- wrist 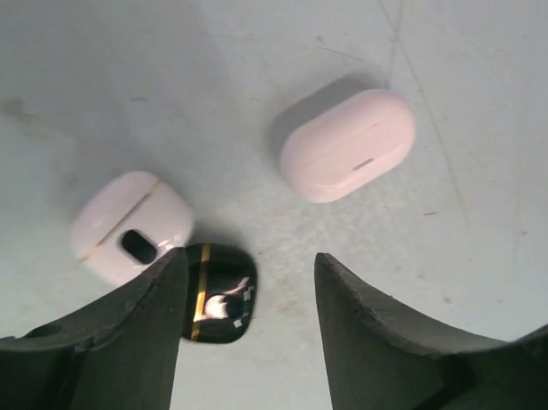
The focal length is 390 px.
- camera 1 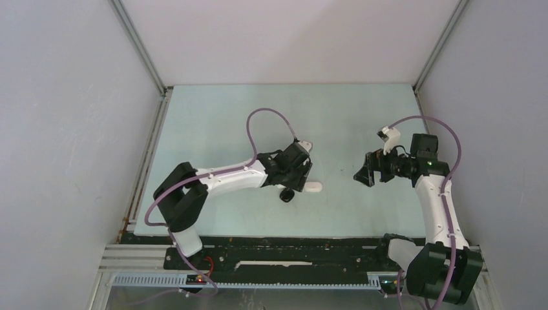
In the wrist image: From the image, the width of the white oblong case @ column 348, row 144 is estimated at 4 cm.
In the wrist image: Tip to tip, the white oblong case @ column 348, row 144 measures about 7 cm.
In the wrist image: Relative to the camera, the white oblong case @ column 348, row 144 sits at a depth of 18 cm.
